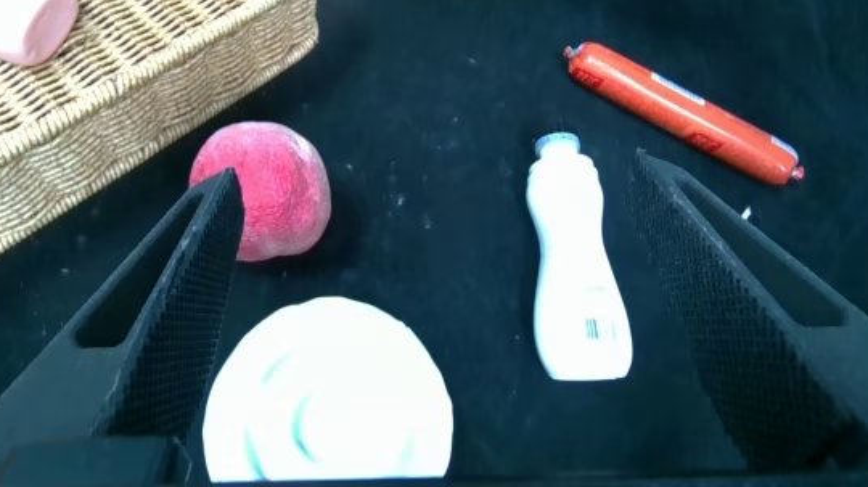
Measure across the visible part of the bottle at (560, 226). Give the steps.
True size ≈ 13.8 cm
Opposite edges: (543, 136), (591, 379)
Size in pixels = √((591 - 543)² + (379 - 136)²) = 248 px
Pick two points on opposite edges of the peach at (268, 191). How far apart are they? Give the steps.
True size ≈ 6.8 cm
Opposite edges: (225, 127), (307, 250)
Size in pixels = √((307 - 225)² + (250 - 127)²) = 148 px
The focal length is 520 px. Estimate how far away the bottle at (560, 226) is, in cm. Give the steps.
Distance = focal length × true size / size in pixels = 520 × 13.8 / 248 = 28.9 cm
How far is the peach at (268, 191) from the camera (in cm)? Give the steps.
Distance = focal length × true size / size in pixels = 520 × 6.8 / 148 = 23.9 cm
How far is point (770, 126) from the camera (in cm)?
37.5
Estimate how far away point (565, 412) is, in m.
0.27
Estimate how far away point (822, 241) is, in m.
0.34
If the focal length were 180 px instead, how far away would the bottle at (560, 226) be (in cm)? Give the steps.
Distance = focal length × true size / size in pixels = 180 × 13.8 / 248 = 10.0 cm
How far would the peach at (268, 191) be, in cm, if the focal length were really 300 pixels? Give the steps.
Distance = focal length × true size / size in pixels = 300 × 6.8 / 148 = 13.8 cm
